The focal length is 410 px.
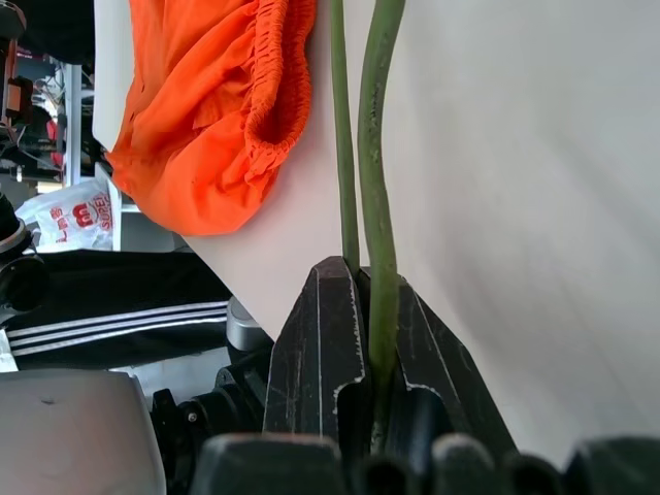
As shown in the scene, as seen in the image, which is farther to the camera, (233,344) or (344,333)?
(233,344)

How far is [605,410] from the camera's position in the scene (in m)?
0.09

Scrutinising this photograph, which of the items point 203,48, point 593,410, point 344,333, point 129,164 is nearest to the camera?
point 344,333

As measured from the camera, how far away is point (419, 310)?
2.82 inches

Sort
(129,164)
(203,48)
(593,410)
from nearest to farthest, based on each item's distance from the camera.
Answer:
(593,410) → (203,48) → (129,164)

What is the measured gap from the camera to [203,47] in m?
0.19

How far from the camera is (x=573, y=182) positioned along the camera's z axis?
95 millimetres

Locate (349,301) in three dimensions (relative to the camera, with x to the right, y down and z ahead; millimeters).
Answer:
(4, 10, 71)

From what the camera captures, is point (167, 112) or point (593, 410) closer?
point (593, 410)

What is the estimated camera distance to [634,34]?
0.09 meters

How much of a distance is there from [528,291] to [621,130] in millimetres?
42

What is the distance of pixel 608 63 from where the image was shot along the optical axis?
8.9 cm

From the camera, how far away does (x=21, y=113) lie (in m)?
0.29

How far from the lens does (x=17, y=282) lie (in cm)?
41.8

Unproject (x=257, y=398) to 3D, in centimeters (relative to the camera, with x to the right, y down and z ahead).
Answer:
(-5.9, 13.4, 35.7)

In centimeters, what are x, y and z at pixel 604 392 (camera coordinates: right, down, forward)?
(6.3, 3.3, 9.1)

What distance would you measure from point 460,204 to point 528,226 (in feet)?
0.07

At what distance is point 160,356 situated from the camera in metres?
0.87

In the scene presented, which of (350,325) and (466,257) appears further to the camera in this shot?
(466,257)

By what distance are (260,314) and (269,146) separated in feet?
0.31

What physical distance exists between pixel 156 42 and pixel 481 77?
0.904 feet

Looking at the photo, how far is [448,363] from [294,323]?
0.084 ft

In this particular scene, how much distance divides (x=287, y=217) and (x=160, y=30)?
19.9 cm
